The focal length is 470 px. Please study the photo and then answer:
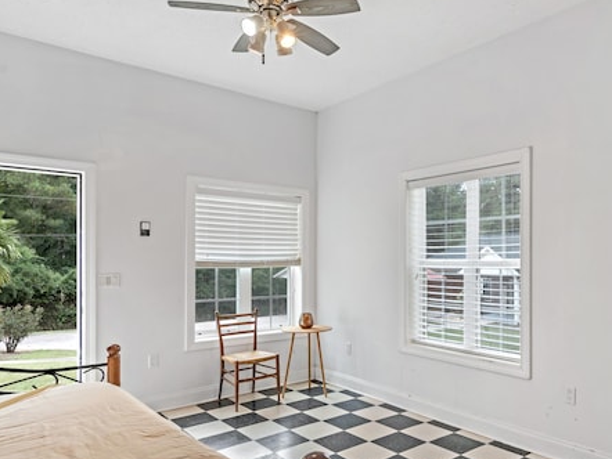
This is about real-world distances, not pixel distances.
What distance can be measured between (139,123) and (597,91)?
3435mm

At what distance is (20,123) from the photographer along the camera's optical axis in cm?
365

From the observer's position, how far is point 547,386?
2.96 meters

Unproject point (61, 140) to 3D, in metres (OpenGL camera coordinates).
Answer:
(-1.84, 0.67, -3.80)

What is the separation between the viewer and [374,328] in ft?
14.3

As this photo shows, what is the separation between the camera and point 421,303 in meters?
4.00

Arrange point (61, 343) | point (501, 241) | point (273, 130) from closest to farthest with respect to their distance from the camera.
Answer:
point (501, 241), point (273, 130), point (61, 343)

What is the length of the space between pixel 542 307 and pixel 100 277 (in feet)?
10.9

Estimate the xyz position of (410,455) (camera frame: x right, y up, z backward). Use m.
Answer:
(0.69, -1.50, -2.99)

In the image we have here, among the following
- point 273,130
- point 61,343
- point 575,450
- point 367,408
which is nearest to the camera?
point 575,450

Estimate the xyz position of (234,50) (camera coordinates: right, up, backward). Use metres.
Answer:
(-0.42, 1.07, -2.96)

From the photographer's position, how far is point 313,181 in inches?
203

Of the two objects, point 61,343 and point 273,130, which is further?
point 61,343

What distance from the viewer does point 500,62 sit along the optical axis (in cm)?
341

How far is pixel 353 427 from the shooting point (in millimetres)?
3529

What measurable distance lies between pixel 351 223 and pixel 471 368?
6.08 feet

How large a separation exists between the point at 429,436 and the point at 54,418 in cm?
244

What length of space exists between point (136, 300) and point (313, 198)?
2.07m

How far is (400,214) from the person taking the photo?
4.14 metres

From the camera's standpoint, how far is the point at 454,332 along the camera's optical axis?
3681 millimetres

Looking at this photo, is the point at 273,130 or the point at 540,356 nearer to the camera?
the point at 540,356

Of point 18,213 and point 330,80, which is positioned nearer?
point 330,80

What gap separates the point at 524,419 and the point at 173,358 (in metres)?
2.88
